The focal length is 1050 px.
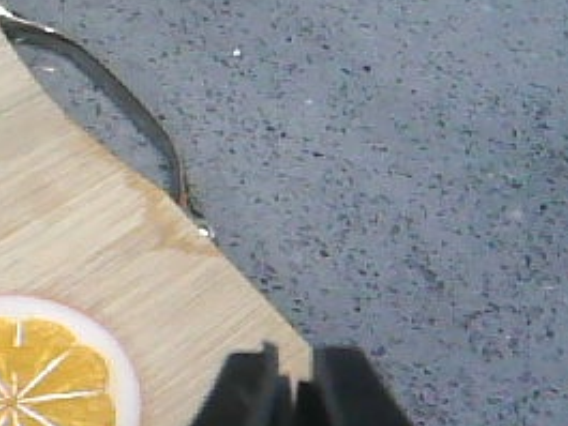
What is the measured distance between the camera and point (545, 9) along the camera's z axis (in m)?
0.384

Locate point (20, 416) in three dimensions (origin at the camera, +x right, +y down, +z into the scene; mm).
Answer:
(-60, 46, 241)

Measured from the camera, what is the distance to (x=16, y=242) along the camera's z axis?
271 mm

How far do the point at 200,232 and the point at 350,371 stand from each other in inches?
6.68

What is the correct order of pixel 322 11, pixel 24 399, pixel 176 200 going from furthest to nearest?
pixel 322 11
pixel 176 200
pixel 24 399

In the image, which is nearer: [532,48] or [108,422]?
[108,422]

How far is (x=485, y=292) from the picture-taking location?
1.007 feet

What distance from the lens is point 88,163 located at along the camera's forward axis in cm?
28.9

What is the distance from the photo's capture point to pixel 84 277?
0.268 metres

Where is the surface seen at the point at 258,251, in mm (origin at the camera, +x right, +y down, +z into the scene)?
(-7, 11, 301)

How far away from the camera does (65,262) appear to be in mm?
270

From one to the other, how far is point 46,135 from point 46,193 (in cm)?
2.0

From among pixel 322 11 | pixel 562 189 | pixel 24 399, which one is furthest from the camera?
pixel 322 11

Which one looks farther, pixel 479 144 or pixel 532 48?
pixel 532 48

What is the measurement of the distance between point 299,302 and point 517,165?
9.2 cm

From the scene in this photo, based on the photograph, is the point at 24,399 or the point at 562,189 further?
the point at 562,189

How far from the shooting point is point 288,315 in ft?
0.953

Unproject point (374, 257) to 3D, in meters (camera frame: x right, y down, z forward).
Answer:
(0.026, 0.013, 0.307)

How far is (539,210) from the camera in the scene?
1.077ft

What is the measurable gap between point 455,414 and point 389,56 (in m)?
0.130

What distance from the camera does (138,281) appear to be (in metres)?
0.270

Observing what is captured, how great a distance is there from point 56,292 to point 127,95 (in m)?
0.076

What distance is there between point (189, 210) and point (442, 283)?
3.01 inches
